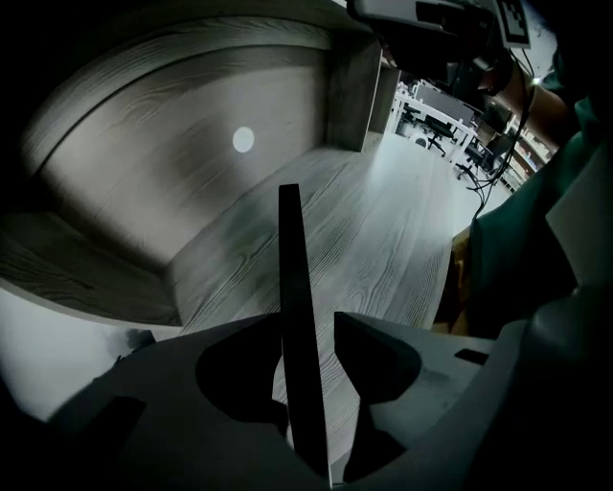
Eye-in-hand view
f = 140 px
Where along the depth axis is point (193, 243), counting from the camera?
31.2 centimetres.
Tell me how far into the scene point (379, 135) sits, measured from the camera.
54.6 centimetres.
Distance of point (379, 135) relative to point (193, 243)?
83.9 centimetres.
